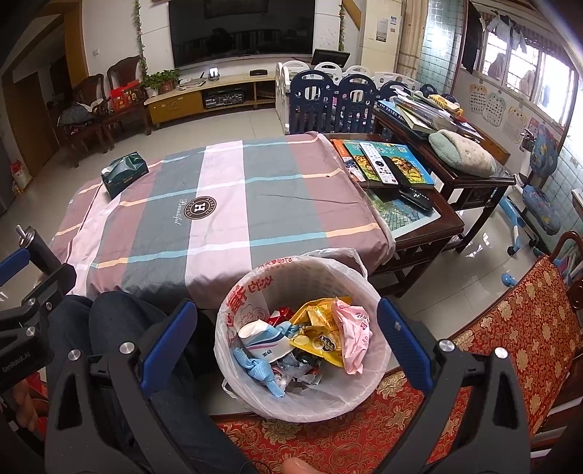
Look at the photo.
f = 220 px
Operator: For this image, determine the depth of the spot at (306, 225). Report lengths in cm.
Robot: 47.1 centimeters
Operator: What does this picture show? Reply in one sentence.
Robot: It shows a living room seen from above, with a white bin holding crumpled wrappers in front of a table covered by a striped cloth, a television on the far wall, and dark gripper parts at the edges.
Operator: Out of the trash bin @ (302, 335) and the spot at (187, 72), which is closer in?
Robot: the trash bin @ (302, 335)
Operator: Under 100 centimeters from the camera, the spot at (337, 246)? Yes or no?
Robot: yes
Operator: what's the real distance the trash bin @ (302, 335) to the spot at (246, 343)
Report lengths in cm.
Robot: 9.9 centimeters
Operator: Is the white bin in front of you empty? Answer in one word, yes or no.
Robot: No
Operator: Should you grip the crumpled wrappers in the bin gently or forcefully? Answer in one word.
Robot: Gently
